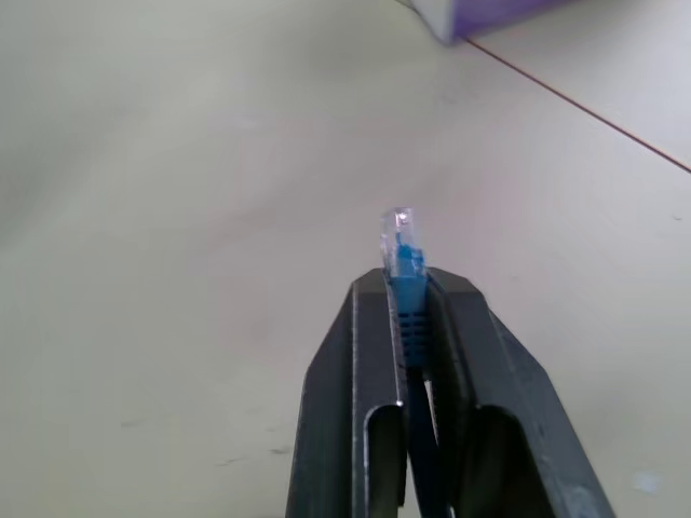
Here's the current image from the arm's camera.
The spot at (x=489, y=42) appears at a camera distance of 20.3 centimetres.
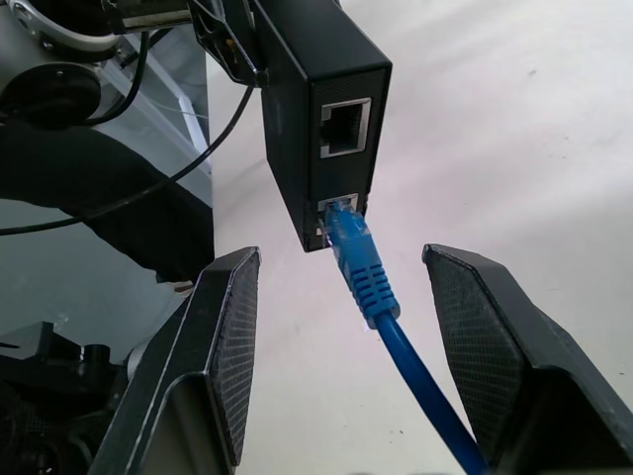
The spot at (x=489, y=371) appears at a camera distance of 6.8 centimetres.
